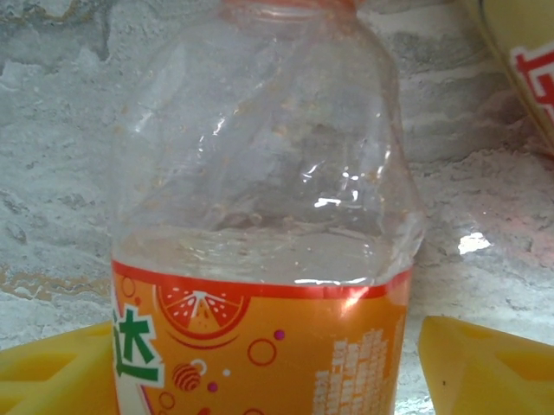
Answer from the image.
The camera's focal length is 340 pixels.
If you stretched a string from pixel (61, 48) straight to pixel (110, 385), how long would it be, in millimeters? approximately 86mm
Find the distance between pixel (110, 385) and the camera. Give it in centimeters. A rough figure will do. approximately 7cm
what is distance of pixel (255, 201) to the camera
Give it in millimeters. approximately 88mm
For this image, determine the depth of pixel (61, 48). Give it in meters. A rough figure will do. approximately 0.09m
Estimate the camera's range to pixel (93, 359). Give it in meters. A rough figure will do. approximately 0.07m
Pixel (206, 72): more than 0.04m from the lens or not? yes
